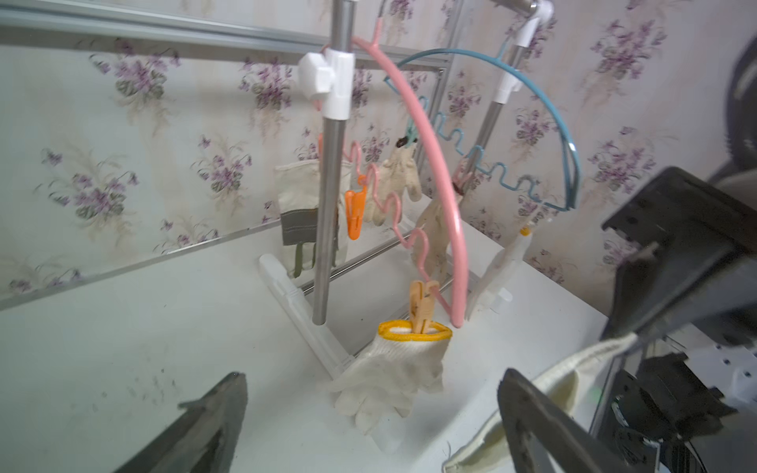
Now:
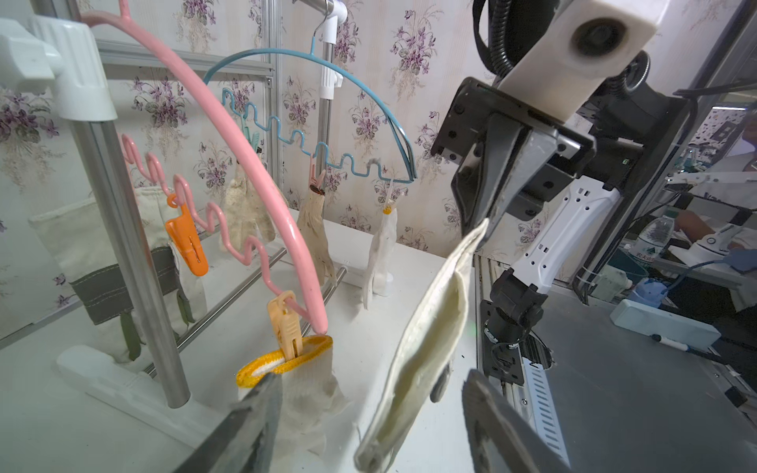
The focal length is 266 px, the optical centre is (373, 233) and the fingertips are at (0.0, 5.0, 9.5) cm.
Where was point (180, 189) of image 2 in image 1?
[371, 173]
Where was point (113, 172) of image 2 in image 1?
[335, 154]
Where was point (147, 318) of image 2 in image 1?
[321, 257]
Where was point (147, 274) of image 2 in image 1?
[330, 228]
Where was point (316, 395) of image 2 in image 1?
[423, 370]
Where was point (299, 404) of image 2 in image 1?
[409, 370]
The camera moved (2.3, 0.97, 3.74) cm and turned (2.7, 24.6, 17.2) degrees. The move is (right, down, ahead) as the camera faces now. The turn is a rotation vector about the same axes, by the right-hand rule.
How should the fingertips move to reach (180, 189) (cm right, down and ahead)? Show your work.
Same point in image 1: (371, 173)
Lens distortion: small
With the camera's turn undone = (371, 173) rotated by (-2.7, -24.6, -17.2) degrees = (232, 202)
Parallax in x = 232 − 180 = 52 px
Pixels from centre = 232 − 373 = -141 px
Depth = (focal length × move right − pixels from centre × move ahead) ÷ parallax = (266 × 2.3 − (-141) × 3.74) ÷ 52 = (611.8 − (-527.34)) ÷ 52 = 1139.14 ÷ 52 = 21.9 cm
Right of the camera ≈ -15.9 cm
Down from the camera ≈ -3.4 cm
From the fingertips = (right, down, depth) − fingertips = (-15.9, -3.4, 21.9) − (0.0, 5.0, 9.5) = (-15.9, -8.4, 12.4) cm
Between the fingers? no
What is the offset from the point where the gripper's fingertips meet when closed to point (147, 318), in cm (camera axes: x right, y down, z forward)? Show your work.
Same point in image 1: (321, 257)
Lens distortion: small
With the camera's turn undone = (321, 257) rotated by (-2.7, -24.6, -17.2) degrees = (198, 313)
Parallax in x = 198 − 147 = 51 px
Pixels from centre = 198 − 373 = -175 px
Depth = (focal length × move right − pixels from centre × move ahead) ÷ parallax = (266 × 2.3 − (-175) × 3.74) ÷ 51 = (611.8 − (-654.5)) ÷ 51 = 1266.3 ÷ 51 = 24.8 cm
Right of the camera ≈ -21.1 cm
Down from the camera ≈ 7.5 cm
From the fingertips = (right, down, depth) − fingertips = (-21.1, 7.5, 24.8) − (0.0, 5.0, 9.5) = (-21.1, 2.5, 15.3) cm
Between the fingers? no
